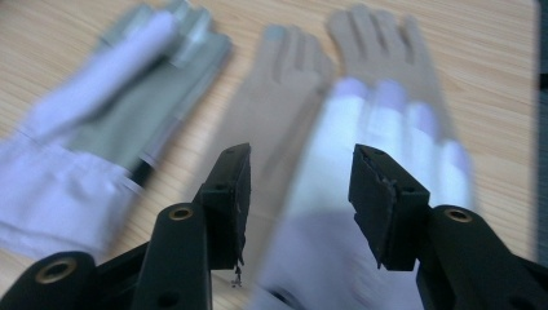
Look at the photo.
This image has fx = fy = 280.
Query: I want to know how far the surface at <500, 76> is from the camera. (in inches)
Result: about 10.5 in
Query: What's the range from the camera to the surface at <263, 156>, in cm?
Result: about 21.1 cm
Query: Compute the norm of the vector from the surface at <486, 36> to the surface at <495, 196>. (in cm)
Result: about 18.6 cm
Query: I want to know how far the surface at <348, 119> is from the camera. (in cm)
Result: about 18.7 cm
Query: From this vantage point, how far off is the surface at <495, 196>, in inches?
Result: about 8.2 in
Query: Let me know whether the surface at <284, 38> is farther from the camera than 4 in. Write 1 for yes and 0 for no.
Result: 1
